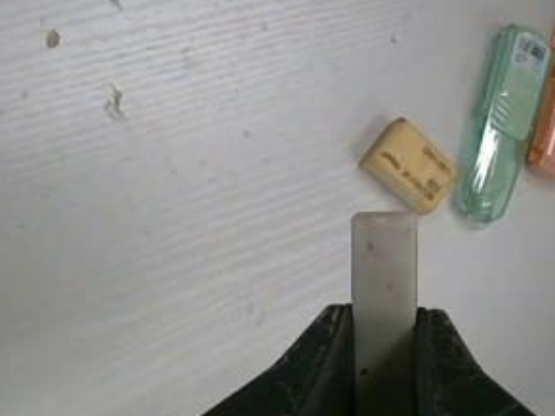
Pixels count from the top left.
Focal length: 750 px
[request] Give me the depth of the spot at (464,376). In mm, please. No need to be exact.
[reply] about 100 millimetres
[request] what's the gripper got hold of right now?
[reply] a flat pale grey strip
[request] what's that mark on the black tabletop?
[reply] the tabletop is white, not black, and has a few specks on it
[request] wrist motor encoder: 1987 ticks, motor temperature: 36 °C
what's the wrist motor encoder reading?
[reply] the wrist motor encoder reads 1987 ticks.
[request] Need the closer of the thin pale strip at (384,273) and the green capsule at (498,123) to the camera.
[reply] the thin pale strip
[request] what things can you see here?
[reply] tan block with printing, green see-through case, orange item, pale strip, black gripper jaws
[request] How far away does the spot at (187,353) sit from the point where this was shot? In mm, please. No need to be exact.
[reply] about 263 millimetres
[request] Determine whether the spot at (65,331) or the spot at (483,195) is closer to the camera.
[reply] the spot at (65,331)
